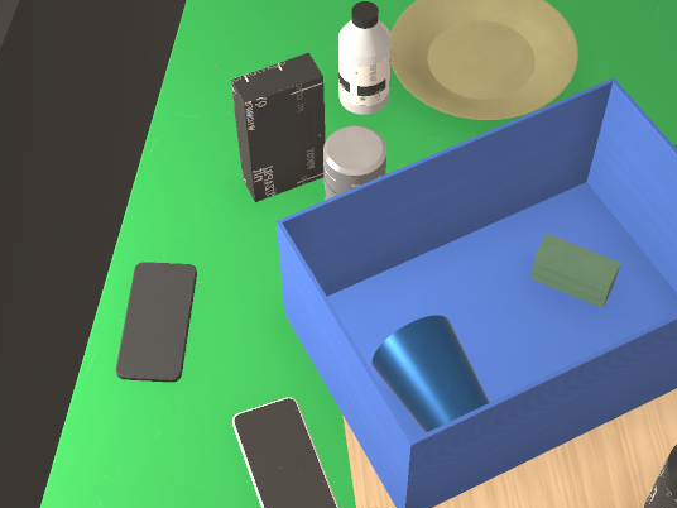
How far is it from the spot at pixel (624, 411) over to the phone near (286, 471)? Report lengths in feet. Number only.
1.1

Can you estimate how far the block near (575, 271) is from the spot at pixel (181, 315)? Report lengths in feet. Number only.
1.4

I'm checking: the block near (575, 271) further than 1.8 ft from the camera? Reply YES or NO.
YES

